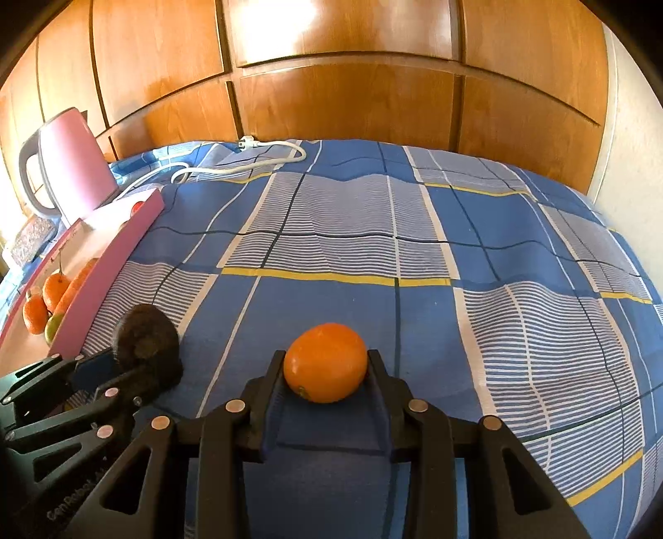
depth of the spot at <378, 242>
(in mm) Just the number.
187
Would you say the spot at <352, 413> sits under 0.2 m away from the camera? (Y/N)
Y
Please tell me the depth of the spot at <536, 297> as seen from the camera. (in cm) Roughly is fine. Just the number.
14
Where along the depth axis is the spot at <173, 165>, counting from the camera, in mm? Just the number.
378
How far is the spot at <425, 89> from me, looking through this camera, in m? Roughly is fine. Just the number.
0.29
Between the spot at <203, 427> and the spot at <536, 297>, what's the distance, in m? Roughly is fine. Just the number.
0.20
